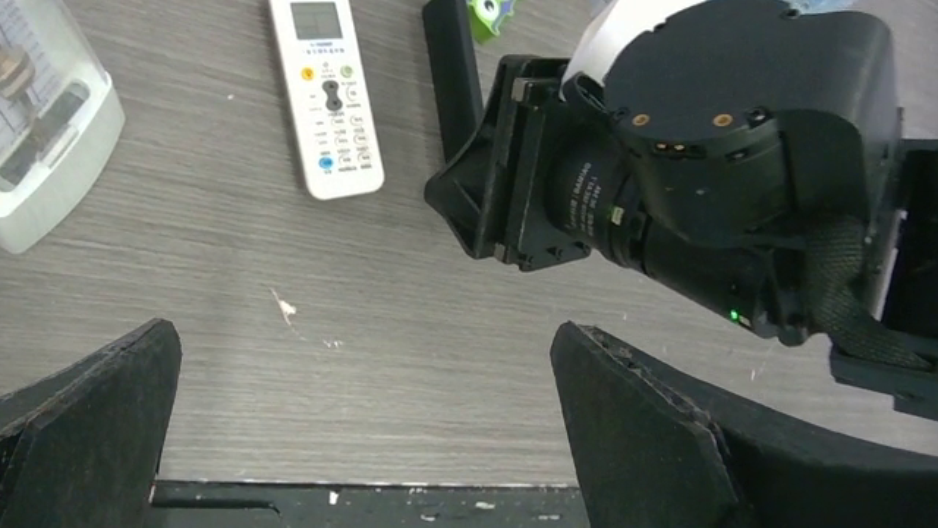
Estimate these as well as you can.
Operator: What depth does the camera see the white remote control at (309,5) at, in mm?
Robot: 371
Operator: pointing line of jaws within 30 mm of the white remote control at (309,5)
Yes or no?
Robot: no
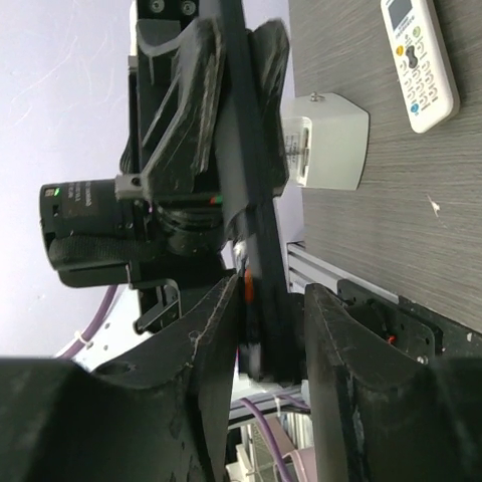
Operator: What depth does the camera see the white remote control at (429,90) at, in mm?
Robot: 341
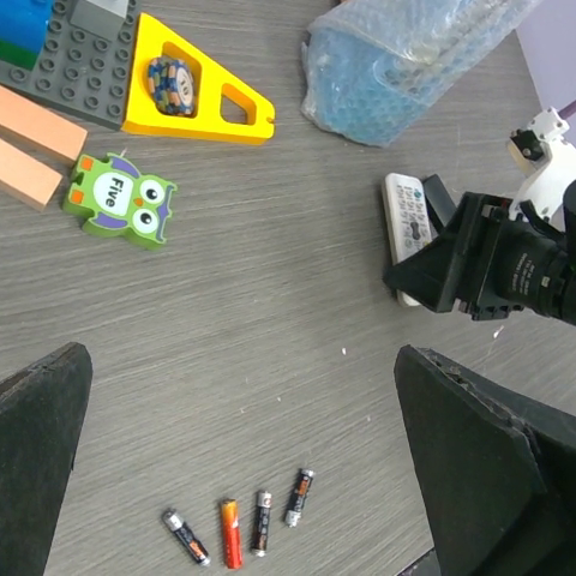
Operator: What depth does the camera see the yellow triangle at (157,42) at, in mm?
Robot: 394
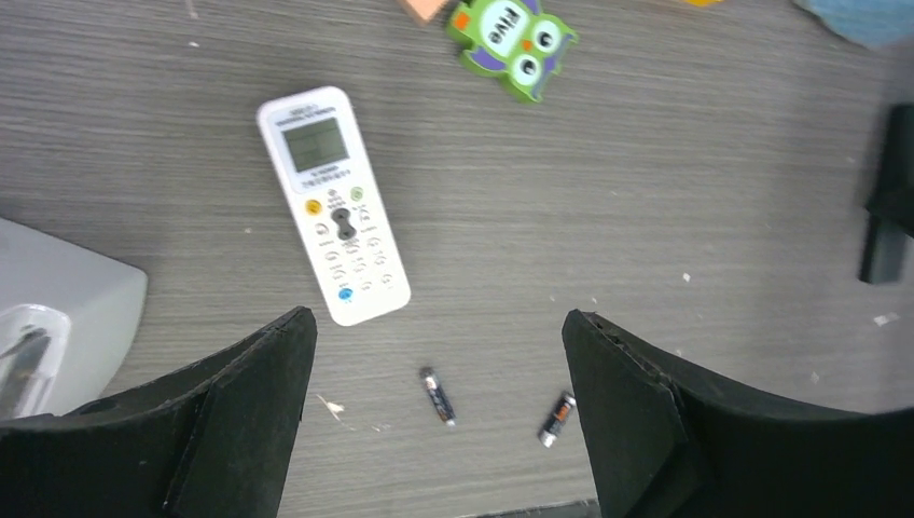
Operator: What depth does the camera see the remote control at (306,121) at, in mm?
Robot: 245
